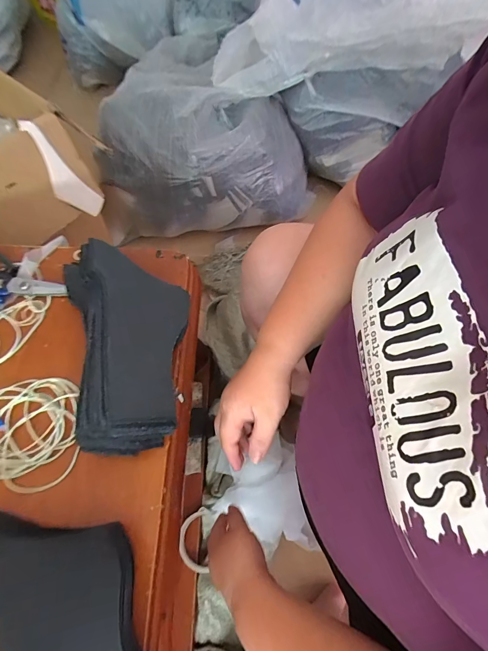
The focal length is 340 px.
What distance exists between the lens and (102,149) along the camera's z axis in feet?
2.395

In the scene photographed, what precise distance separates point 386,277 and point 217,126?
29.29 inches

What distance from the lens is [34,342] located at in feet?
1.309

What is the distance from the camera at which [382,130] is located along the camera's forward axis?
87.8cm

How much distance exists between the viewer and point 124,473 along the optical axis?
0.332 m

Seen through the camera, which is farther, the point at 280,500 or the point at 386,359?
the point at 280,500

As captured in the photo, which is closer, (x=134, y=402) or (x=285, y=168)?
(x=134, y=402)

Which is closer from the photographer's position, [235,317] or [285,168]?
[235,317]

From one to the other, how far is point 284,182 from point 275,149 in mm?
78

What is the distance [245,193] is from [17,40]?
4.319 ft

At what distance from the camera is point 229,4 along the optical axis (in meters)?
1.030

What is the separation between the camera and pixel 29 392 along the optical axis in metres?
0.367

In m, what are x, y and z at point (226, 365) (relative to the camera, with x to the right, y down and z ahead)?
(-0.036, 0.080, 0.690)

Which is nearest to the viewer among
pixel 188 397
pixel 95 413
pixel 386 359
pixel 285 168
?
pixel 386 359

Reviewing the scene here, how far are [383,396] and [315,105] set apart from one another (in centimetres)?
85.4

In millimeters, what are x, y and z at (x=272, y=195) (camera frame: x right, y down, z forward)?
(70, -320, 850)

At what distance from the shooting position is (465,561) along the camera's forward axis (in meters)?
0.158

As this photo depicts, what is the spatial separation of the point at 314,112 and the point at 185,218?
414 millimetres

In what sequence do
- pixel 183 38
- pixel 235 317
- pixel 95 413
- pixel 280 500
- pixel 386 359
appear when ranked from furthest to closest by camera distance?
pixel 183 38, pixel 235 317, pixel 280 500, pixel 95 413, pixel 386 359

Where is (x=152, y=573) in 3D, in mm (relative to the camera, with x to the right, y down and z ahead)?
(-80, 215, 298)

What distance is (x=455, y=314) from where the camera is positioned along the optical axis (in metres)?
0.195

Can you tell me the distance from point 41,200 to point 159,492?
55.6 centimetres

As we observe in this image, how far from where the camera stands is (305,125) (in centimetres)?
88.2
